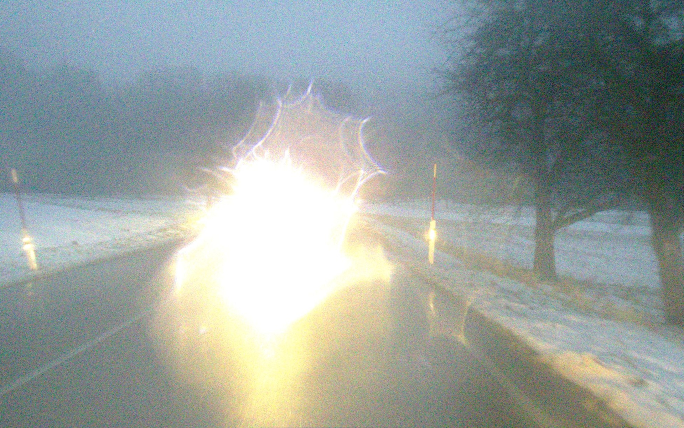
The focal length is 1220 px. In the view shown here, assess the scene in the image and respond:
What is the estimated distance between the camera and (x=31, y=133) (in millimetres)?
27146

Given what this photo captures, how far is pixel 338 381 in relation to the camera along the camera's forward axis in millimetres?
10062

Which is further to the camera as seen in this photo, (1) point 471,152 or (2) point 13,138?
(1) point 471,152

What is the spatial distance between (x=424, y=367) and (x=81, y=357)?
132 inches

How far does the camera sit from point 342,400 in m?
9.24

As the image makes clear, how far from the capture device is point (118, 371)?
35.6 ft

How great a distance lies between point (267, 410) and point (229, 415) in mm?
319

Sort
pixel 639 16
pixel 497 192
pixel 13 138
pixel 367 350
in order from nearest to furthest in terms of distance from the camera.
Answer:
pixel 367 350
pixel 639 16
pixel 13 138
pixel 497 192

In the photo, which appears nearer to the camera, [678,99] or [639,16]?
[678,99]

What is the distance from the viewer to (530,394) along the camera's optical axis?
9.51 meters

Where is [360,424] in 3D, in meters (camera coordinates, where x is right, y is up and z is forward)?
(0.14, -1.45, 8.31)

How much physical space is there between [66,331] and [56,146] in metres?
13.7

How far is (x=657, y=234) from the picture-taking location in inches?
686

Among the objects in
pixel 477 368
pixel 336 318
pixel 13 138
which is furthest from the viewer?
pixel 13 138

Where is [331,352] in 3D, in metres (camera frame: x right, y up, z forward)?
(-0.08, -1.39, 11.97)

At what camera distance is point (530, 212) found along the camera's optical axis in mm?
28862

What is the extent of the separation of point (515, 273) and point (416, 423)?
19.9 m

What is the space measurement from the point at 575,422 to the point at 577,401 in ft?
3.23

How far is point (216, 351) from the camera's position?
11995 mm

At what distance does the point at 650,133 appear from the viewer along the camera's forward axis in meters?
20.1

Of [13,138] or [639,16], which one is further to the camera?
[13,138]

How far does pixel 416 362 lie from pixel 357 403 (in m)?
2.23

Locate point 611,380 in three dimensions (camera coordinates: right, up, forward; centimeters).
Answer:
(219, -137, 987)
